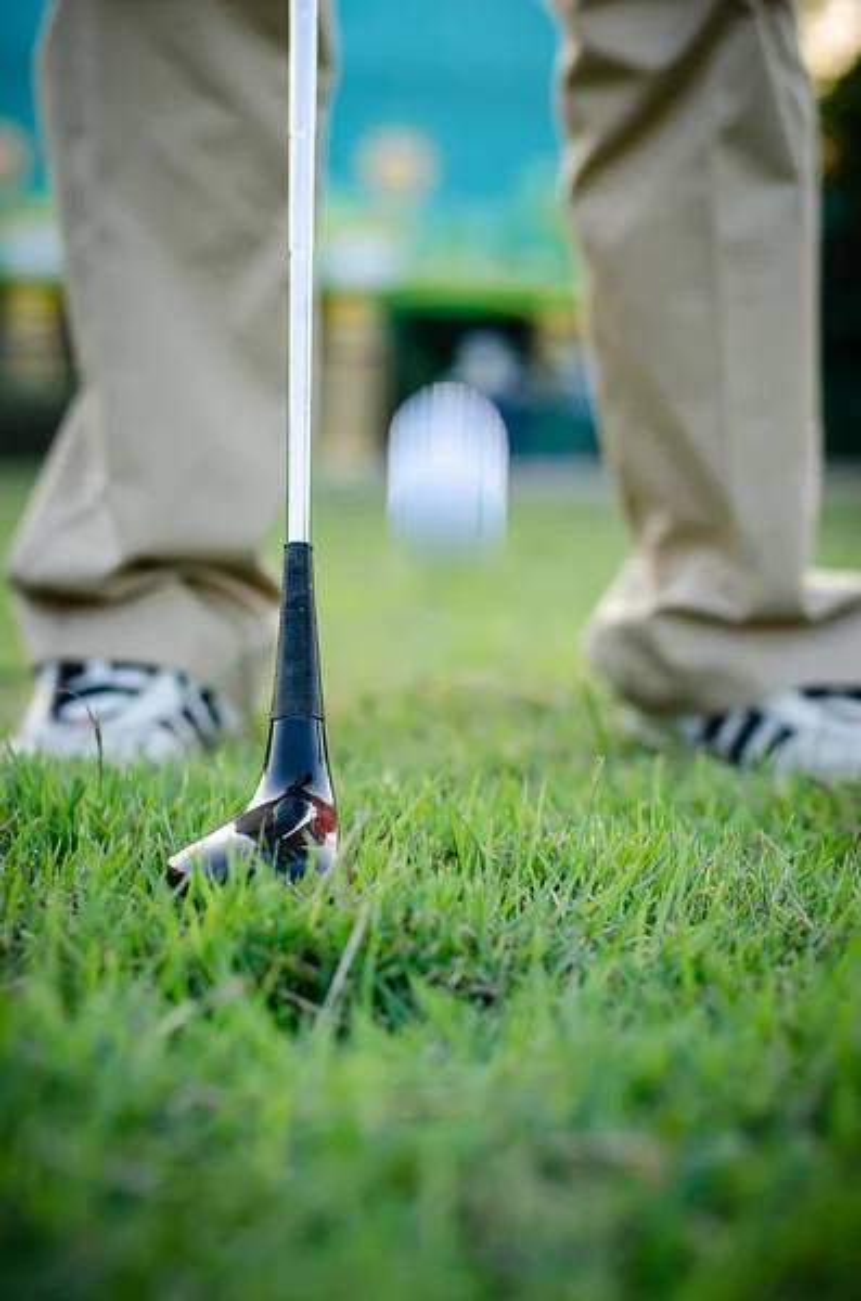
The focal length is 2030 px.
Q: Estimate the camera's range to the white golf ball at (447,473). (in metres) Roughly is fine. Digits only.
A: 0.67
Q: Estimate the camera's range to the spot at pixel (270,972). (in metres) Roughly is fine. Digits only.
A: 0.18
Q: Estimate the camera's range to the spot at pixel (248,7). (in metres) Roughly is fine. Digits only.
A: 0.27
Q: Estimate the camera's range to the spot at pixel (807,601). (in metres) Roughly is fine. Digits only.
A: 0.28
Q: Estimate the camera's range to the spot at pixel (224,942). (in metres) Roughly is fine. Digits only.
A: 0.18
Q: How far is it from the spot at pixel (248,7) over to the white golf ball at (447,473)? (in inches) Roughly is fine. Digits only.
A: 16
